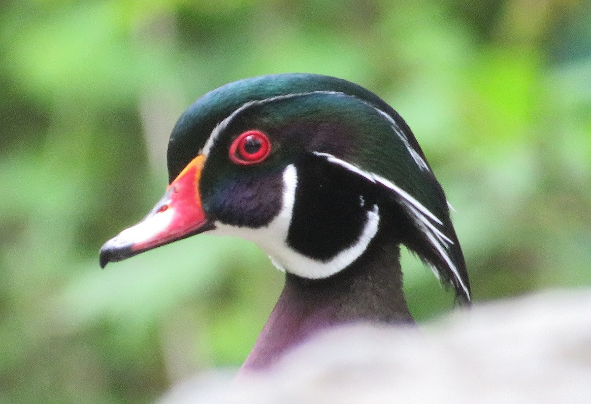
**Report the depth value at the wood duck. Use centimetres.**
approximately 31.4 centimeters

